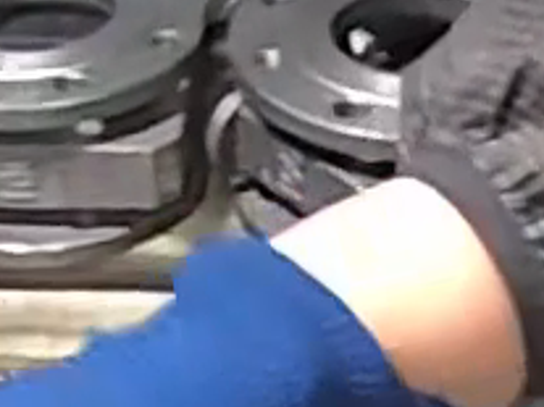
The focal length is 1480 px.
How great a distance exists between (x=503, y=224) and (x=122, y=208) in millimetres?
597

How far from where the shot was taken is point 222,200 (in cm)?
93.4

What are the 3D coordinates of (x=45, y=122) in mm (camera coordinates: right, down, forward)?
(-127, -46, 829)

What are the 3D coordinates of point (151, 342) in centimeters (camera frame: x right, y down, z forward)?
(-2.4, 2.7, 29.1)

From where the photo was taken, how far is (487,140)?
30.7 centimetres

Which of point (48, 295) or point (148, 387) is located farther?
point (48, 295)

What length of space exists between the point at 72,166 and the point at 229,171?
111 mm

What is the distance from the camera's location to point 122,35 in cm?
90.2

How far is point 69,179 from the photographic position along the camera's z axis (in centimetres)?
85.8

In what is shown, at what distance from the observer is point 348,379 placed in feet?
0.913

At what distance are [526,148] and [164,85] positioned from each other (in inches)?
22.38

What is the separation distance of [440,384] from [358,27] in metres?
0.645

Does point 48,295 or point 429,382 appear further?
point 48,295

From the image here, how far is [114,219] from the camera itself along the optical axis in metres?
0.885

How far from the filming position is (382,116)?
2.694 ft

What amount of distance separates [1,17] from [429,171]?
0.732 meters

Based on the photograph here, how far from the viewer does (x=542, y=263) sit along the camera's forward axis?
0.296 metres

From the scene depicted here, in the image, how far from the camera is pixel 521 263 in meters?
0.295

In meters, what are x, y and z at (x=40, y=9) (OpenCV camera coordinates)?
(-0.156, -0.131, 0.990)

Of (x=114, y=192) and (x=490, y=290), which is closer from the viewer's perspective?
(x=490, y=290)

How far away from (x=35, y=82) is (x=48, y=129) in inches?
1.09
